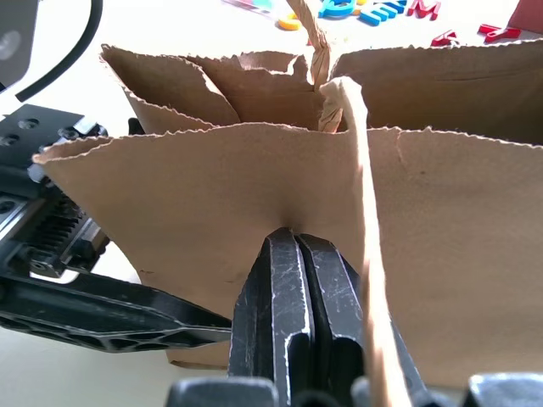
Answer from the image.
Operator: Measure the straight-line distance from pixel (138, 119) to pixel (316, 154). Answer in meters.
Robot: 0.056 meters.
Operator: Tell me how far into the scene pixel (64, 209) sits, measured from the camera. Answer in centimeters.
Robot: 12.1 centimeters.
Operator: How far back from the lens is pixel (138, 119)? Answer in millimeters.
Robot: 100 millimeters.
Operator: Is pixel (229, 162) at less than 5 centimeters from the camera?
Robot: Nope.
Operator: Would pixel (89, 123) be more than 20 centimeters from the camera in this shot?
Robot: Nope.
